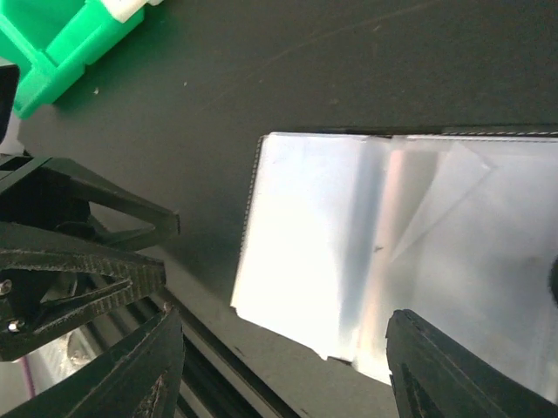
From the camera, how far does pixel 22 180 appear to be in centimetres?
16.8

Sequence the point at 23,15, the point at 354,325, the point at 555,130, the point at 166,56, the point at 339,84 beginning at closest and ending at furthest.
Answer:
the point at 555,130, the point at 354,325, the point at 339,84, the point at 166,56, the point at 23,15

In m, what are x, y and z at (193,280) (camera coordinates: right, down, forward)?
(-0.052, 0.045, 0.218)

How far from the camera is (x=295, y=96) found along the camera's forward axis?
0.184 metres

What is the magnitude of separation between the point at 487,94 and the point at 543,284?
70 mm

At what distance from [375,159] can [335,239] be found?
37mm

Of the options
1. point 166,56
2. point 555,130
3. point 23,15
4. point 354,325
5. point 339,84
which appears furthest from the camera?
point 23,15

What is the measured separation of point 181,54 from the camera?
25.7 centimetres

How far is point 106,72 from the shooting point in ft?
1.109

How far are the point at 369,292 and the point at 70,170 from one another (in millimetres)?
171

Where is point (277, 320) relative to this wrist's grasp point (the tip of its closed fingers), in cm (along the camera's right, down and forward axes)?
(-0.2, 1.9, 6.4)

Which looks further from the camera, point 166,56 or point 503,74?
point 166,56

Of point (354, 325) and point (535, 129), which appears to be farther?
point (354, 325)

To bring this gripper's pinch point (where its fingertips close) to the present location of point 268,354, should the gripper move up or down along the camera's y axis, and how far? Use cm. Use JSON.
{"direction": "down", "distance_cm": 4.1}

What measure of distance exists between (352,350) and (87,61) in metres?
0.354

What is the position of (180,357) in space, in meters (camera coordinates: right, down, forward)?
(-0.026, 0.041, 0.094)

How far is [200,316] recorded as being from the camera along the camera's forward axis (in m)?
0.211

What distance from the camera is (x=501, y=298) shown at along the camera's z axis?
11.0 cm

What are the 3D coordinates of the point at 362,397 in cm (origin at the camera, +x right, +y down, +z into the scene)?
(3.7, 7.9, 14.2)

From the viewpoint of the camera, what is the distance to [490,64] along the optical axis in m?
0.127

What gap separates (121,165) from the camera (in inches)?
11.67

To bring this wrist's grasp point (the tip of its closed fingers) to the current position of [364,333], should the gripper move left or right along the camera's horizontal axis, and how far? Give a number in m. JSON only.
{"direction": "right", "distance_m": 0.033}

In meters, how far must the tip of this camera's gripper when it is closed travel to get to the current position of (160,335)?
0.034

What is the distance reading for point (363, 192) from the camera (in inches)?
5.59

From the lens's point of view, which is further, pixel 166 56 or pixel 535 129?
pixel 166 56

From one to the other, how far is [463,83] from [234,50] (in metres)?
0.144

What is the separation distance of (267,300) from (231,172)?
83mm
